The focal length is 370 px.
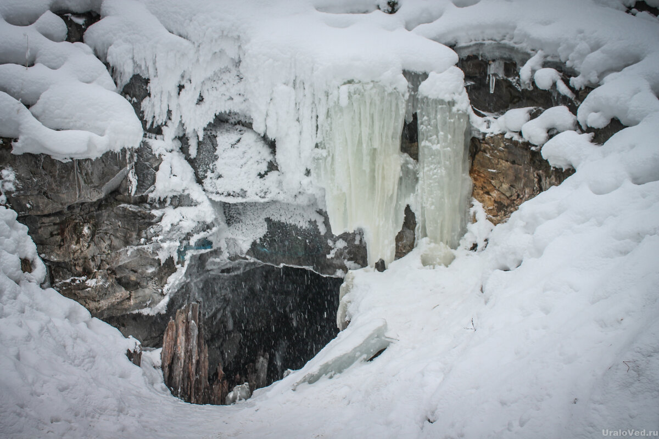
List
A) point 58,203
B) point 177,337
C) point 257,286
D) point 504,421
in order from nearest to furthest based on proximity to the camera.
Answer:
point 504,421 < point 58,203 < point 177,337 < point 257,286

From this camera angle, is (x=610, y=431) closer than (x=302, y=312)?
Yes

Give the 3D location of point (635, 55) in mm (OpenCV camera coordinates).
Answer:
(3966, -2131, 4848)

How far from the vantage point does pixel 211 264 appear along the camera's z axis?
8.00 m

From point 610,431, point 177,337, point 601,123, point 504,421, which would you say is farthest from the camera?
point 177,337

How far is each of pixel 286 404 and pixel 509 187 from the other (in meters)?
4.65

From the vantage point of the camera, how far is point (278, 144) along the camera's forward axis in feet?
21.7

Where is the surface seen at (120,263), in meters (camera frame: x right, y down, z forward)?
(-3.75, 0.78, 6.71)

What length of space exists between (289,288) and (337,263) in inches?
133

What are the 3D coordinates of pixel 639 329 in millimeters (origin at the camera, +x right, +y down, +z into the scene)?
(1717, 610, 2072)

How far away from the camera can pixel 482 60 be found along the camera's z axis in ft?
20.0

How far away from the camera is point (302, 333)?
1135cm

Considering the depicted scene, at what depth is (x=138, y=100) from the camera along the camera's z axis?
6.41 metres

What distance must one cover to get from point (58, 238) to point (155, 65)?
3316mm

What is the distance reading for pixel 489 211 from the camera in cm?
630

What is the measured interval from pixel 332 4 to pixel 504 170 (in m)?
4.07

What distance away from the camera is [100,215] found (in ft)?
21.3

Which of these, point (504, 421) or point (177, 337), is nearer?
point (504, 421)

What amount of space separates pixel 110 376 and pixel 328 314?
775 centimetres

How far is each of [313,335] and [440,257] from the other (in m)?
6.41

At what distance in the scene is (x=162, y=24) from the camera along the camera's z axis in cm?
627

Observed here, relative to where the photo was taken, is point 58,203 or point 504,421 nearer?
point 504,421

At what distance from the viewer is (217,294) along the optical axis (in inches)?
352
